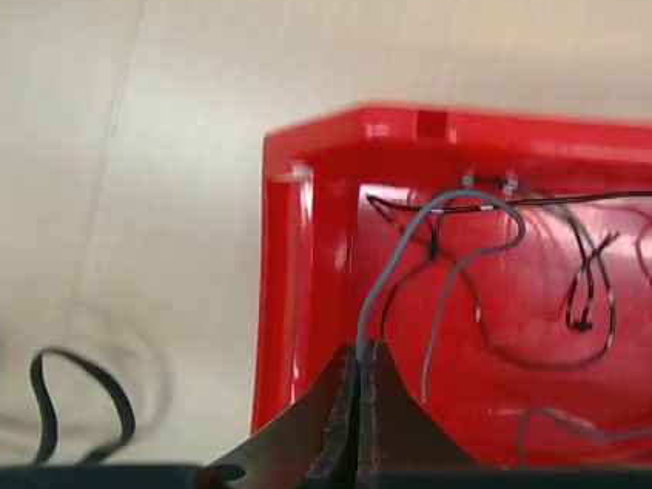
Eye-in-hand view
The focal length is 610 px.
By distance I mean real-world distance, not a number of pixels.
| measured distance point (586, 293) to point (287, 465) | 169 mm |
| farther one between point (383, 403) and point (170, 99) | point (170, 99) |
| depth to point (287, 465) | 75 mm |
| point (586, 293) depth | 212 mm |
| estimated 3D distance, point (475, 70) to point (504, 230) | 59 mm |
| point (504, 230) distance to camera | 217 mm |
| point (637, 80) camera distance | 210 mm |
